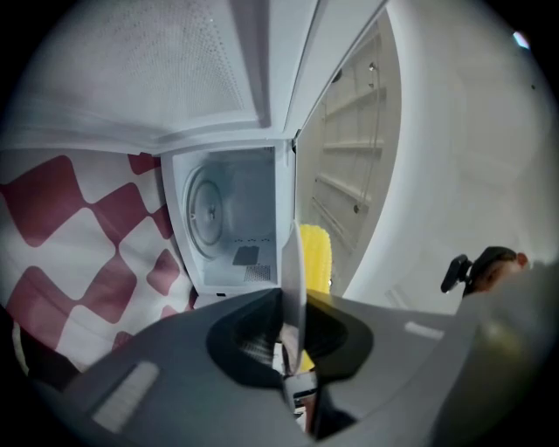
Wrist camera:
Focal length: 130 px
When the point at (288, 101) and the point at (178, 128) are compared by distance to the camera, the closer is the point at (288, 101).
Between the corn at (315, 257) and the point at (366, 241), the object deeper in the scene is the point at (366, 241).
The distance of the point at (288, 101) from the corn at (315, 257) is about 14.1 centimetres.
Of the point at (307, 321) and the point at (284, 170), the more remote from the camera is the point at (284, 170).
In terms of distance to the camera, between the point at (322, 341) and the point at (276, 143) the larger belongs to the point at (276, 143).
